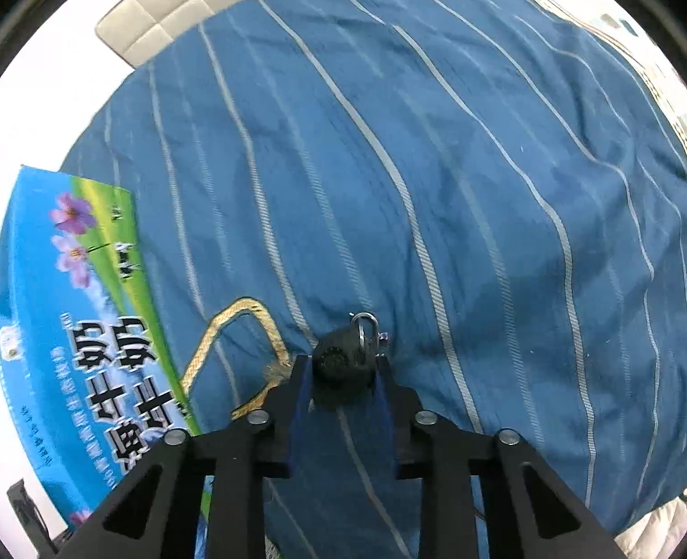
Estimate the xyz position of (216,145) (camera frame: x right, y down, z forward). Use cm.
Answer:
(-9.0, -9.7, 16.8)

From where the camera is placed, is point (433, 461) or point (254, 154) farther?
point (254, 154)

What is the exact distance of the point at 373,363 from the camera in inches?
4.61

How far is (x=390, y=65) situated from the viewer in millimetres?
145

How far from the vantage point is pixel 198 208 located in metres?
0.168

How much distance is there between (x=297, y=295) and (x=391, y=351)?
58 millimetres

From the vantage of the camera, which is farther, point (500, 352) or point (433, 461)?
point (500, 352)

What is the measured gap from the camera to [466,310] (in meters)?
0.128

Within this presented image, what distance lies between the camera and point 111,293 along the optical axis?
0.368ft

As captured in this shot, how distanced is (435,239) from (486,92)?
0.366ft

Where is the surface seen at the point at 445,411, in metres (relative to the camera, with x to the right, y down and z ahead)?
(0.055, 0.070, 0.129)

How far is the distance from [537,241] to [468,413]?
9.8 centimetres

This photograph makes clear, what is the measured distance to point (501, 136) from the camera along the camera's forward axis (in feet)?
0.421

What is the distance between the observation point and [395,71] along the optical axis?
144mm

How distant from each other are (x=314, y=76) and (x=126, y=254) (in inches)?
6.71

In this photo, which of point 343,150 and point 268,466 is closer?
point 268,466

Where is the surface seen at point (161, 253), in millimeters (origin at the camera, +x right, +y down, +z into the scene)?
(-121, -19, 156)

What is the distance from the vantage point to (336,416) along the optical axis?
138 mm

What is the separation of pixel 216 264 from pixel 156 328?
55 millimetres

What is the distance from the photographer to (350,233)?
0.472 ft

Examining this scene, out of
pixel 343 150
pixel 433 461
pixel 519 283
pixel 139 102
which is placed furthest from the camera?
pixel 139 102

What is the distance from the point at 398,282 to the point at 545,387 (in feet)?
0.345

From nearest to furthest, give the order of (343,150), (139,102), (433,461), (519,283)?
(433,461) → (519,283) → (343,150) → (139,102)
